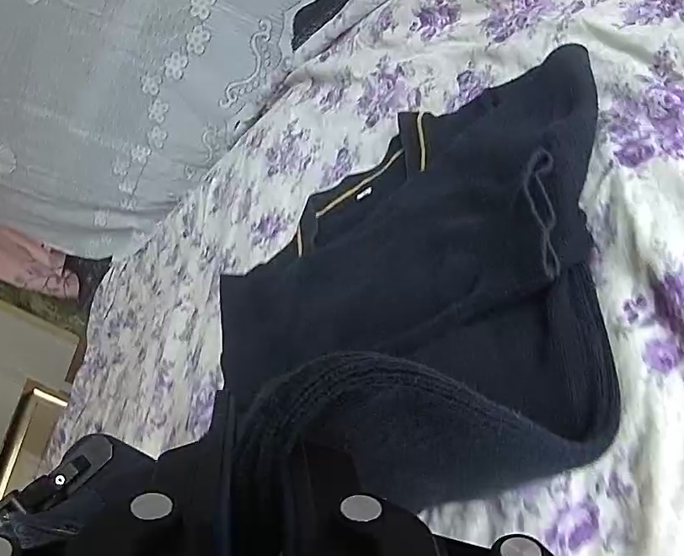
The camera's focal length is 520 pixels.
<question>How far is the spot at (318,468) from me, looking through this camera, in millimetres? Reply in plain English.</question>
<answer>Relative to the camera, the spot at (318,468) sits at a depth of 97 millimetres.</answer>
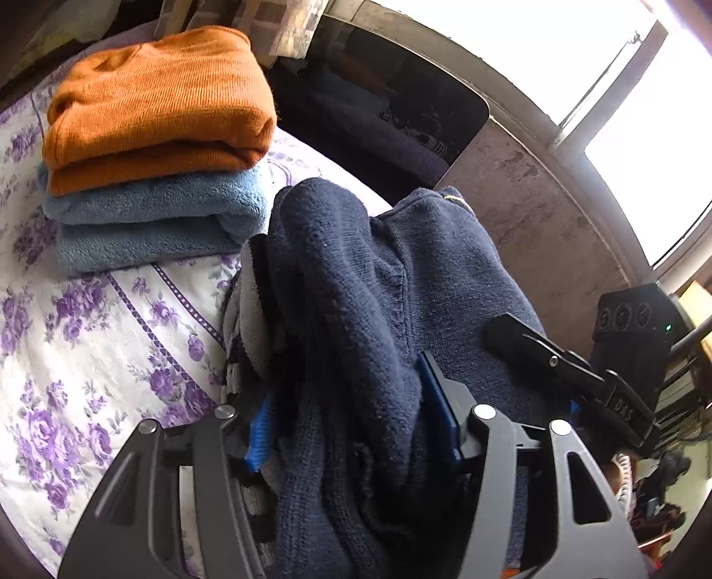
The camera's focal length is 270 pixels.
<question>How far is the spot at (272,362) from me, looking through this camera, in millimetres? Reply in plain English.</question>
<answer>Relative to the camera, the spot at (272,362) sits at a depth of 100 millimetres.</answer>
